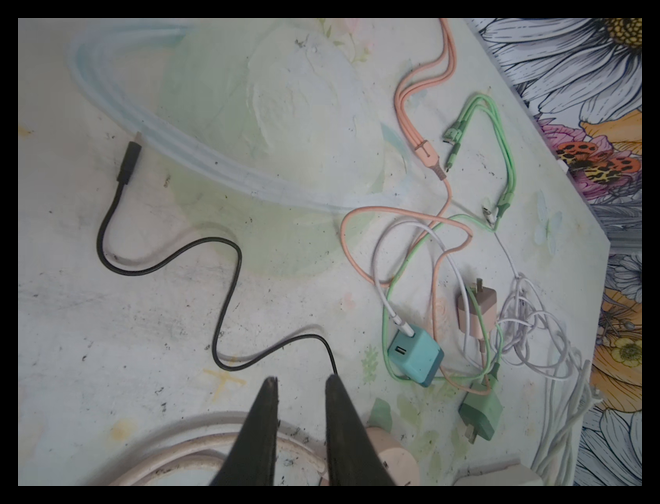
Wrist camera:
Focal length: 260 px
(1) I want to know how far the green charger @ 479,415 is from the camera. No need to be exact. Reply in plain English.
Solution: The z-distance from the camera to the green charger @ 479,415 is 13 inches.
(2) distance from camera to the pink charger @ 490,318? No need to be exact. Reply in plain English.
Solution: The depth of the pink charger @ 490,318 is 13 inches.
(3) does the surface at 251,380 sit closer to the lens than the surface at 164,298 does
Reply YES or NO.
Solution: NO.
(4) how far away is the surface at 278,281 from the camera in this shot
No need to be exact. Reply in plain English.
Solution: From the lens, the surface at 278,281 is about 8 inches away.
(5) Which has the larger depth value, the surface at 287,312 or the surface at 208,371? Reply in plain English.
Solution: Comparing how far the surface at 287,312 and the surface at 208,371 are from the camera, the farther is the surface at 287,312.
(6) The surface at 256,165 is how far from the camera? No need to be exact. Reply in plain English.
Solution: Seen from the camera, the surface at 256,165 lies at a depth of 7 inches.
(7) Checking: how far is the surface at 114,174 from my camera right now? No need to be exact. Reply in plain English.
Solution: The depth at the surface at 114,174 is 6 inches.
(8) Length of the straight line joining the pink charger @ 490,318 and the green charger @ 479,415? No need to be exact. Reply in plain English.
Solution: Going straight from the pink charger @ 490,318 to the green charger @ 479,415 covers 4 inches.
